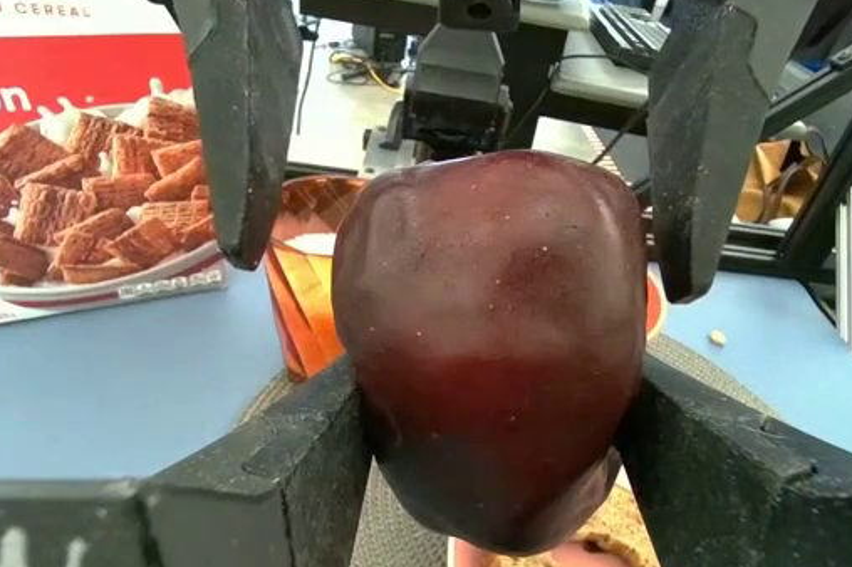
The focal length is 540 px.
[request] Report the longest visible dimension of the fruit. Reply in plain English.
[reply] Probably 6.9 centimetres.
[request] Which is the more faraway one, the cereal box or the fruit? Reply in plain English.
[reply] The cereal box is the farther one.
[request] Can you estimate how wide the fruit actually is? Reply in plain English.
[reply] I'd put it at 4.8 centimetres.
